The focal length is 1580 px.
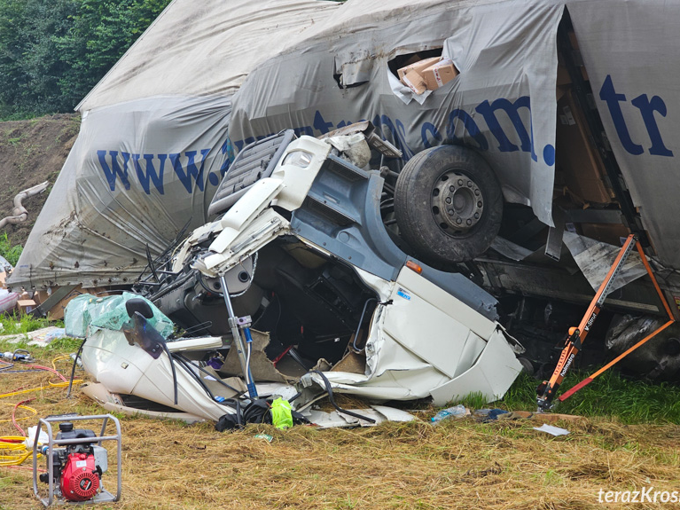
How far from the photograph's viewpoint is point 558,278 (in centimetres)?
1157

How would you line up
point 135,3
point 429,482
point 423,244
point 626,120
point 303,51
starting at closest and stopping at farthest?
point 429,482 → point 626,120 → point 423,244 → point 303,51 → point 135,3

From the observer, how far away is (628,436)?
8713mm

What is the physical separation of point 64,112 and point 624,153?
112 ft

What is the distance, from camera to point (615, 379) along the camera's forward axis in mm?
11189

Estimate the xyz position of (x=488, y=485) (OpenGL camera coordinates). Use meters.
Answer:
(0.68, -1.06, -7.23)

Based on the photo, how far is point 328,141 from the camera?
1051 cm

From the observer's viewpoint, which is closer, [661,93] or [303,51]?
[661,93]

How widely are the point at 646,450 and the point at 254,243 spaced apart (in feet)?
9.33

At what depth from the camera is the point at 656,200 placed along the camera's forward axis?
9205mm

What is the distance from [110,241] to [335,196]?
8.82m

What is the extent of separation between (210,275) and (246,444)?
132 centimetres

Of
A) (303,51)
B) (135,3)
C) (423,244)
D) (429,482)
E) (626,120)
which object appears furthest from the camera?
(135,3)

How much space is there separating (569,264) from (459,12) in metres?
1.99

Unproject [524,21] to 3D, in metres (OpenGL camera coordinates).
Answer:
(1.09, 1.38, -9.30)

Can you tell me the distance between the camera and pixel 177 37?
20.1m

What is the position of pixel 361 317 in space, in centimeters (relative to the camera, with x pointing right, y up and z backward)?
(14, -42, -1057)

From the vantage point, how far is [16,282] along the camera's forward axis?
1981cm

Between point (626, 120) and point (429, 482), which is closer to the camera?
point (429, 482)

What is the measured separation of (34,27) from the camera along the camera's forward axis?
145 ft

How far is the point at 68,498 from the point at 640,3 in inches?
157

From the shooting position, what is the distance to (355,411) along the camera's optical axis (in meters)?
9.99
